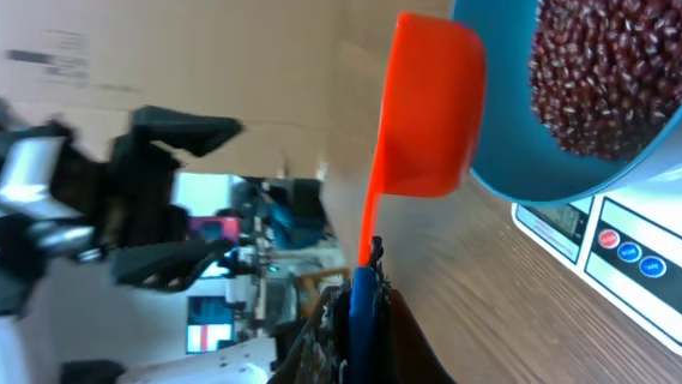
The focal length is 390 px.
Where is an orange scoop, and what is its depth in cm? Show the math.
Location: (434, 78)
Edge pixels: (378, 138), (473, 154)
Size in pixels = sqrt((473 - 378)**2 + (154 - 138)**2) = 96 px
True size ~ 3.1 cm
Distance from the camera = focal length * true size / size in pixels = 390 * 3.1 / 96 = 12.6 cm
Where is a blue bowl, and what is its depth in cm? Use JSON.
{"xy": [530, 173], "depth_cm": 22.0}
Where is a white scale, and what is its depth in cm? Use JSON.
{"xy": [658, 240], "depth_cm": 20.5}
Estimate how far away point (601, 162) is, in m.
0.21
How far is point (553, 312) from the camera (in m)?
0.29
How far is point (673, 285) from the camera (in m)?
0.20
